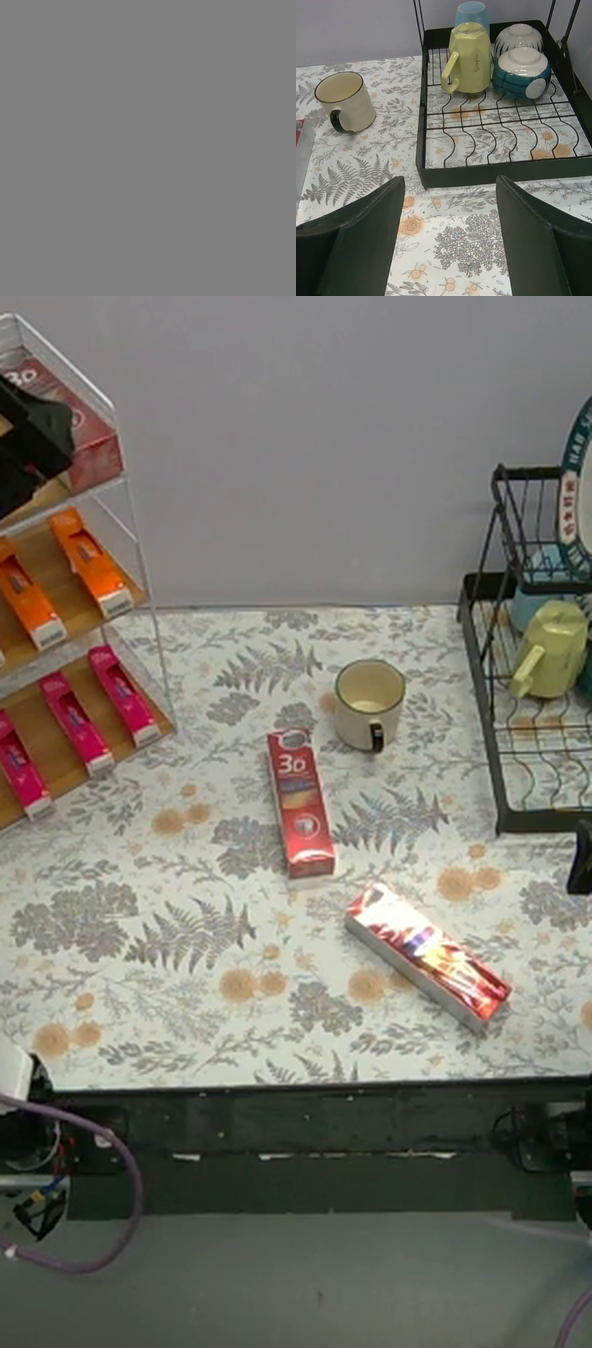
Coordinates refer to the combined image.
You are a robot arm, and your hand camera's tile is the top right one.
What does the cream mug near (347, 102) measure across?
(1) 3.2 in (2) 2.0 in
1
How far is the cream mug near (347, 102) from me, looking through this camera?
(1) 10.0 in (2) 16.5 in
2
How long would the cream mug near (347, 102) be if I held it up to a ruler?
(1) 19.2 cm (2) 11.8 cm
2
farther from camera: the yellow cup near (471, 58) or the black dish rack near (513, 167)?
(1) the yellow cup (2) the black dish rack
1
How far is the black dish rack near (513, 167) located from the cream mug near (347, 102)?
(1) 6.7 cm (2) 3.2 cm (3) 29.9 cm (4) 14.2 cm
3
